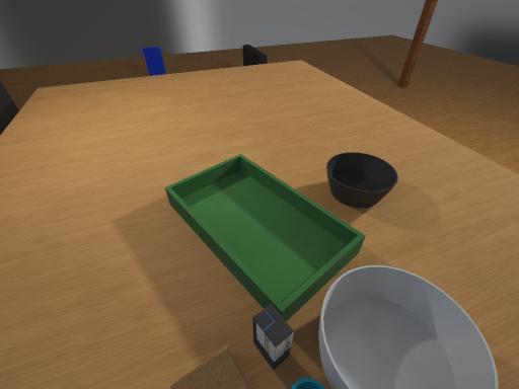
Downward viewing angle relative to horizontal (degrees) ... 41
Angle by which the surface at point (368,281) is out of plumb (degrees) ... 6
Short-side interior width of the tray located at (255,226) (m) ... 0.125
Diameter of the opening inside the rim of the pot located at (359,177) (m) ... 0.098
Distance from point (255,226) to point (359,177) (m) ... 0.202
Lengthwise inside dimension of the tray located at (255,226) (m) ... 0.226
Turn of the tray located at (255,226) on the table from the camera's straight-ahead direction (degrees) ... 41
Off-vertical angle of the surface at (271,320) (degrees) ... 90
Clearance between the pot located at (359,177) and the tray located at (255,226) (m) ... 0.048
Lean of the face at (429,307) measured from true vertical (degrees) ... 7
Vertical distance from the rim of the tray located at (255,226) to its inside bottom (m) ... 0.027
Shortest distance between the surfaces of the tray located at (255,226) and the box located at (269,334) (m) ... 0.010
